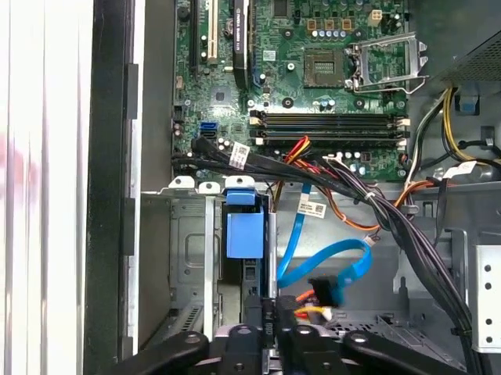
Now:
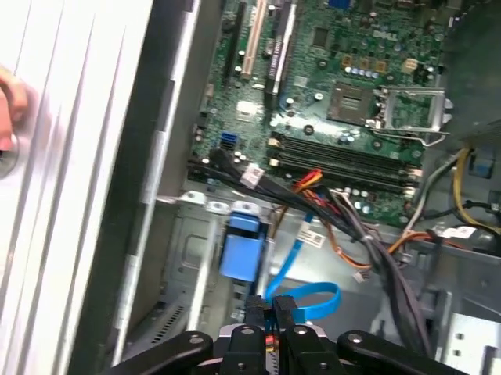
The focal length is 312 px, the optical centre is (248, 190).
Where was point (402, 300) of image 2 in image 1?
[419, 251]
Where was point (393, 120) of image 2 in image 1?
[370, 76]
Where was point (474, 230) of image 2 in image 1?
[475, 163]
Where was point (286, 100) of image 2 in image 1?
[259, 76]
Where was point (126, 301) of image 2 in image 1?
[132, 305]
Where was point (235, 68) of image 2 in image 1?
[200, 55]
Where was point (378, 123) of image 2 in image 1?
[356, 81]
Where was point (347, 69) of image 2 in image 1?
[313, 33]
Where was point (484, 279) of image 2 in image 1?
[498, 207]
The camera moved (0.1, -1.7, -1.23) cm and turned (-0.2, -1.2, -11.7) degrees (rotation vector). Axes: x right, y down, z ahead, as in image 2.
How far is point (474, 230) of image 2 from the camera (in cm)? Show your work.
Match in image 1: (475, 163)
Lens distortion: small
Corrected for the turn = (475, 163) rotated by (0.2, 1.2, 11.7) degrees = (486, 209)
Disparity in y = 209 - 230 = -21 px
Pixels from centre = 209 - 190 = 19 px
Depth = (focal length · move down - pixels from centre · move ahead) / disparity = (312 · (-1.7) - 19 · (-1.23)) / (-21) = (-530.4 - (-23.37)) / (-21) = -507.03 / (-21) = 24.1 cm
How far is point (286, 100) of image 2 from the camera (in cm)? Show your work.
Match in image 1: (259, 76)
Lens distortion: small
Corrected for the turn = (259, 76) rotated by (0.2, 1.2, 11.7) degrees = (289, 80)
Disparity in y = 80 - 100 = -20 px
Pixels from centre = 80 - 190 = -110 px
Depth = (focal length · move down - pixels from centre · move ahead) / disparity = (312 · (-1.7) - (-110) · (-1.23)) / (-20) = (-530.4 - 135.3) / (-20) = -665.7 / (-20) = 33.3 cm
